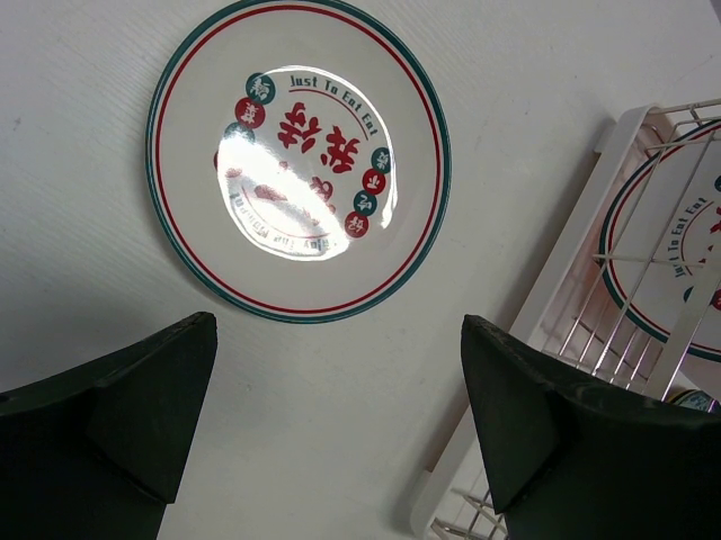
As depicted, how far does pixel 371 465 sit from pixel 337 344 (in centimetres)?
10.7

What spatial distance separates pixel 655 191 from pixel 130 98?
1.265 ft

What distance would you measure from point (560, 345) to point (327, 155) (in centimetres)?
28.4

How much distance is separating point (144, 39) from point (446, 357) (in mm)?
304

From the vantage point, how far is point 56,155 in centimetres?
23.2

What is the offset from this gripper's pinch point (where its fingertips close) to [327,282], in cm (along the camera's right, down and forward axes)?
(-1.2, -1.1, 15.2)

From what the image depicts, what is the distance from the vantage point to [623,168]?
37.6 centimetres

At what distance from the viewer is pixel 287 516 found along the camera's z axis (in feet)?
1.062

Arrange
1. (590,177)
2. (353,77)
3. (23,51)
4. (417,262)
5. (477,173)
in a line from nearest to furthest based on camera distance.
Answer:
(23,51), (353,77), (417,262), (477,173), (590,177)

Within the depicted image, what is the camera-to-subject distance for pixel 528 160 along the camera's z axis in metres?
0.376

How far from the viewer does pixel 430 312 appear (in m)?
0.354

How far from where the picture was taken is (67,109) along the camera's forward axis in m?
0.232

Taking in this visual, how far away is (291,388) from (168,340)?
0.206 m

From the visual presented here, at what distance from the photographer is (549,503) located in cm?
8.2

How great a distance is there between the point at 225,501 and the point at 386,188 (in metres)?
0.244

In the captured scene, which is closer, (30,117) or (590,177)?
(30,117)

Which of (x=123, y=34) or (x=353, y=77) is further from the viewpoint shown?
(x=353, y=77)

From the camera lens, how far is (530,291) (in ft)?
1.201

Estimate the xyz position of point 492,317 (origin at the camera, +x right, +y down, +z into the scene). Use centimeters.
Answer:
(12.2, 3.8, 38.3)

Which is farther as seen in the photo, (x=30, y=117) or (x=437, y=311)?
(x=437, y=311)

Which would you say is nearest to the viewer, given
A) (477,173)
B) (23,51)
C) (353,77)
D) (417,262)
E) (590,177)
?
(23,51)

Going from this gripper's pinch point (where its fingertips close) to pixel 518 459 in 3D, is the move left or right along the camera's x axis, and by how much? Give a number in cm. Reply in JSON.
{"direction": "right", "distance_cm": 4.2}

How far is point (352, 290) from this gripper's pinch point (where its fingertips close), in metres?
0.156

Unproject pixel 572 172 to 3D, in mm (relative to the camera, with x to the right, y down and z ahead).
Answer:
(202, -93, 402)

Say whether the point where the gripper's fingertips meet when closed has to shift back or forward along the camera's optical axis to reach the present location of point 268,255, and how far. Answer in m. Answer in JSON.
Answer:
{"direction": "forward", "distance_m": 0.136}

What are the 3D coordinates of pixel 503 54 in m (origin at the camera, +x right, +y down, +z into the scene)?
(0.120, -0.175, 0.349)

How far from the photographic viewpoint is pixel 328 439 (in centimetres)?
32.9
